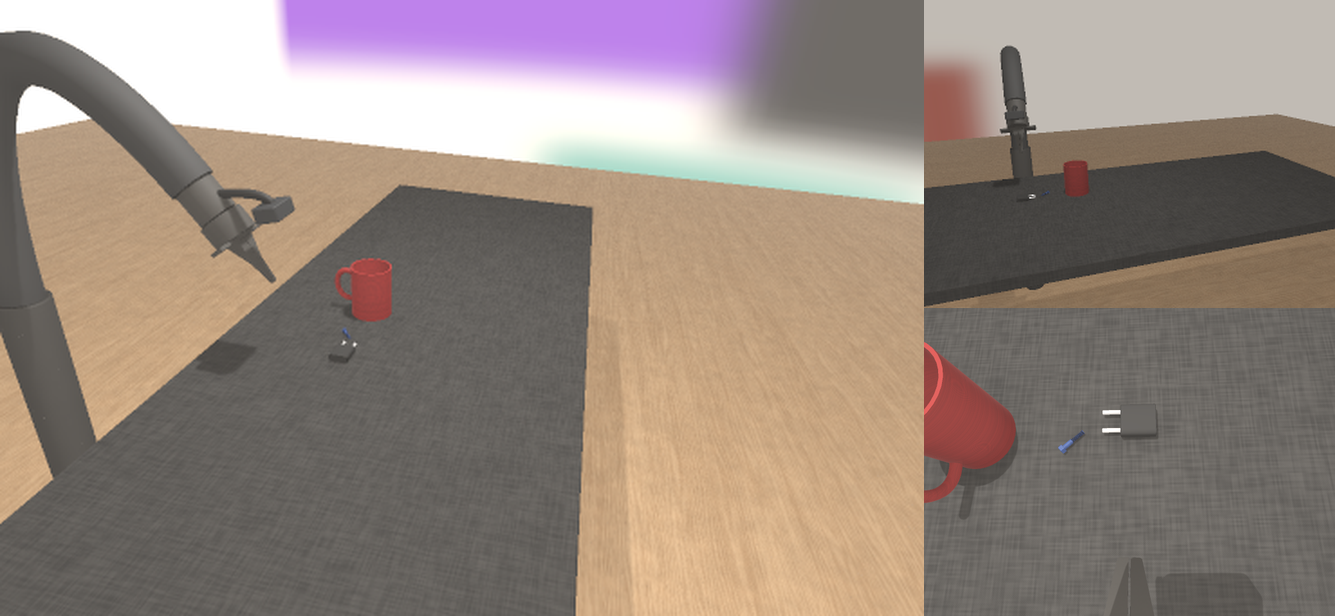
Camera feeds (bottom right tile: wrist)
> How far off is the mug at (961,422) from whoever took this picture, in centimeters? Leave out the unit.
17.4
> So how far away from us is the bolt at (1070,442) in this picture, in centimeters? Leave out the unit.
23.2
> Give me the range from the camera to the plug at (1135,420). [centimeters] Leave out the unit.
22.5
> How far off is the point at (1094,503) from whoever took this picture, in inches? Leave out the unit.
8.8
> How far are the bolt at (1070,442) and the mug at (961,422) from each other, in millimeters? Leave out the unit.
88
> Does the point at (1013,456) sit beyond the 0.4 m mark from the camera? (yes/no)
no
